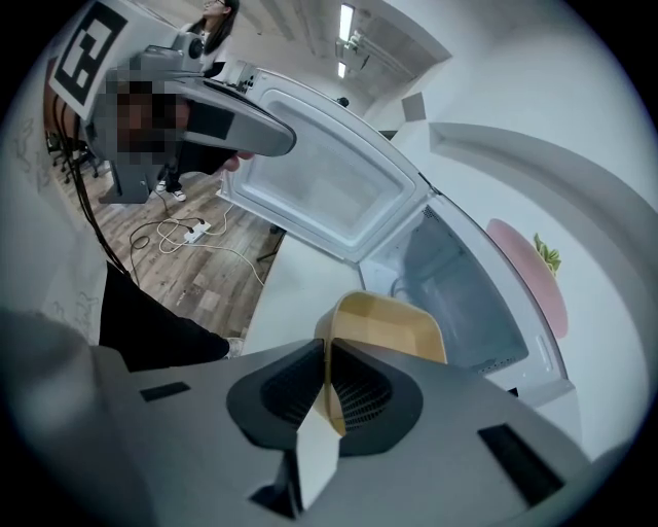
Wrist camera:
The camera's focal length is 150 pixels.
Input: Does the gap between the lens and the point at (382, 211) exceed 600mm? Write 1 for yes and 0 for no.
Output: 0
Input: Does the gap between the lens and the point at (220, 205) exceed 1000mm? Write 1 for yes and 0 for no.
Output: 1
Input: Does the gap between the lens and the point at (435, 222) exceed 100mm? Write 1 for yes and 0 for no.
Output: 1
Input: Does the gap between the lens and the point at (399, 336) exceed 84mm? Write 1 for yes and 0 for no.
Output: 1
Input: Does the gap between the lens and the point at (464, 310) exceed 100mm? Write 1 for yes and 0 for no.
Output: 1
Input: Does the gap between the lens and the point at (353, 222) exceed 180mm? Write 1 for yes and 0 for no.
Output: 1
